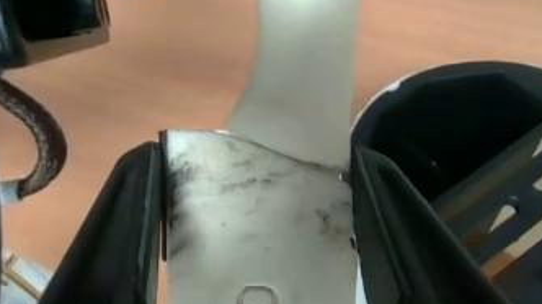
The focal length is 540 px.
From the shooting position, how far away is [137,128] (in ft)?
1.95

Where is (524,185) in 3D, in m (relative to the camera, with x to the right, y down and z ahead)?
(0.124, 0.017, 0.276)

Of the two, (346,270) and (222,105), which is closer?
(346,270)

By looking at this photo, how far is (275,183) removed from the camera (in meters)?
0.14

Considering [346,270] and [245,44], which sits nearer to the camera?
[346,270]

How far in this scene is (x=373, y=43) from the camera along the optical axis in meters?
0.63

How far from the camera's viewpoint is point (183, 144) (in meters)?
0.14

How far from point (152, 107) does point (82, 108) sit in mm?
91

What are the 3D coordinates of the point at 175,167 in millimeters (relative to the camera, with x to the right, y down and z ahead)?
(-25, 4, 135)

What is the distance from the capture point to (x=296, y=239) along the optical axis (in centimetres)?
13.5

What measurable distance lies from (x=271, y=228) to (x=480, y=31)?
1.870 ft

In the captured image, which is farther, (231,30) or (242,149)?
(231,30)

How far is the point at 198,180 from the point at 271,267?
0.094ft

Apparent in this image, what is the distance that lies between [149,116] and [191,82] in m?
0.07

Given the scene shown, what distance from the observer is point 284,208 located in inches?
5.33

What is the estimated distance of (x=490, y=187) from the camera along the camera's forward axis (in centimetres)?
27.3

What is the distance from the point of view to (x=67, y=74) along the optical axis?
670 millimetres

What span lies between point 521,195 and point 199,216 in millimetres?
199

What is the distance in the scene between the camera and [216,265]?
0.13m

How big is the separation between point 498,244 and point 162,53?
20.13 inches

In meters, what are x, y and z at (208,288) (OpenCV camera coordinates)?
(-0.016, 0.034, 0.129)
